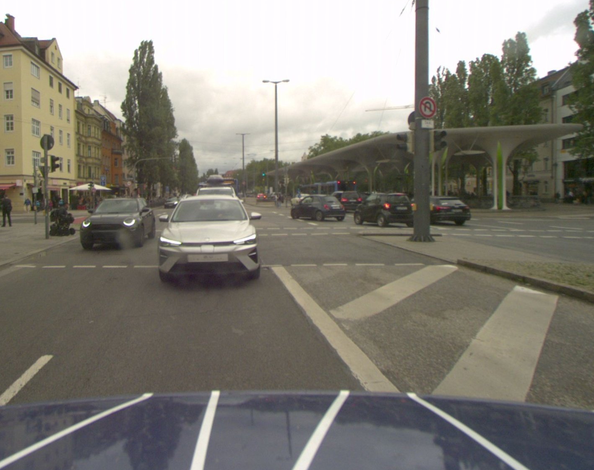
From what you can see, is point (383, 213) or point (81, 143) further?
point (81, 143)

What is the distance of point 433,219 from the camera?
789 inches

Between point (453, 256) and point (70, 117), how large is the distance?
54170 mm

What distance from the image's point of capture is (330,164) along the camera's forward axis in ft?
226

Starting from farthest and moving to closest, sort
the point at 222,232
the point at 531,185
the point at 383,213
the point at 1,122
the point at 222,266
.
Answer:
the point at 531,185 → the point at 1,122 → the point at 383,213 → the point at 222,232 → the point at 222,266

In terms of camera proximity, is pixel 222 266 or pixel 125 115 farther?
pixel 125 115

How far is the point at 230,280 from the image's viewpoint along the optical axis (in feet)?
19.9

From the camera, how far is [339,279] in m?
7.48

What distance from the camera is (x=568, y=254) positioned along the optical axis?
11.3m

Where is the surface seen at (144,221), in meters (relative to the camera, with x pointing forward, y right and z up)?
(11.15, -4.79, 0.37)

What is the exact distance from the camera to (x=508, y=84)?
2481 inches

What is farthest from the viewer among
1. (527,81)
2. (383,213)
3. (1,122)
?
(527,81)

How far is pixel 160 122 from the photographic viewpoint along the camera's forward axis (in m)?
64.9

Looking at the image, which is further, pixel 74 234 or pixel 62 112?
pixel 62 112

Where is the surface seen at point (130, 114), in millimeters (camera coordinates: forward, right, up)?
(63780, -30775, 21989)

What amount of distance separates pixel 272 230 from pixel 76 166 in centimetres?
4632

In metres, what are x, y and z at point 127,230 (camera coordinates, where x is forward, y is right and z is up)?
(10.11, -4.86, 0.10)

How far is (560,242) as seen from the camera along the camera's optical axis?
46.8ft

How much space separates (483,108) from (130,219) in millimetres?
73379

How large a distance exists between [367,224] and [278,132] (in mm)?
26625

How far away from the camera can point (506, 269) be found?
27.0 feet

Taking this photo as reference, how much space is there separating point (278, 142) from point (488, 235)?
31114 mm

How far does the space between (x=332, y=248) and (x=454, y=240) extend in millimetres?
4766
